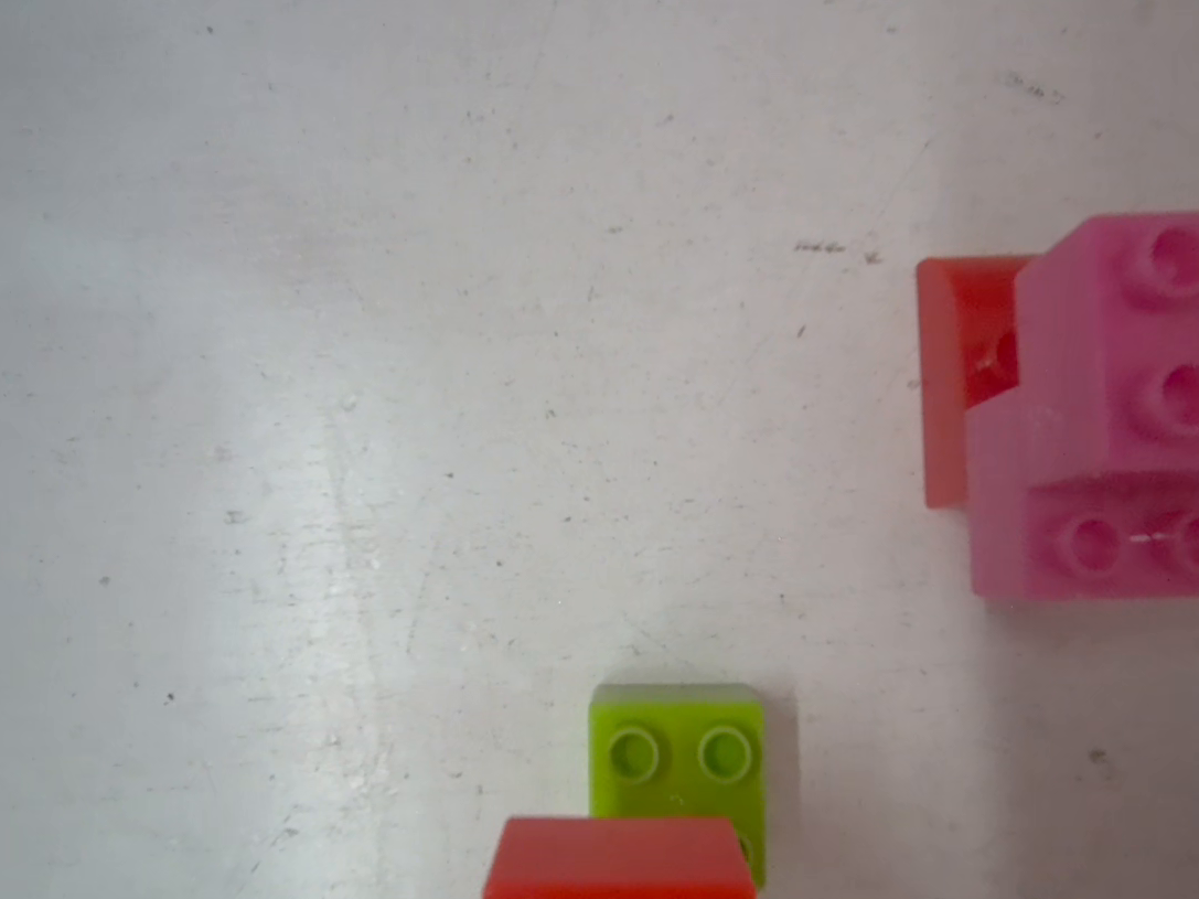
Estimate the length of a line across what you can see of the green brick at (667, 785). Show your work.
Actual size: about 3.1 cm
Edge pixels: (590, 785), (763, 785)
Size in pixels = 763 - 590 = 173 px
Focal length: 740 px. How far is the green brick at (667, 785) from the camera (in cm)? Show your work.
Depth = focal length * actual size / size in pixels = 740 * 3.1 / 173 = 13.3 cm
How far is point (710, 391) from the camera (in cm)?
15.4
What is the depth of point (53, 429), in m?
0.156
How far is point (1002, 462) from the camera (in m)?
0.121
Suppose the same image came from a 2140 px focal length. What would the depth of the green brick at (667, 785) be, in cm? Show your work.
Depth = focal length * actual size / size in pixels = 2140 * 3.1 / 173 = 38.3 cm
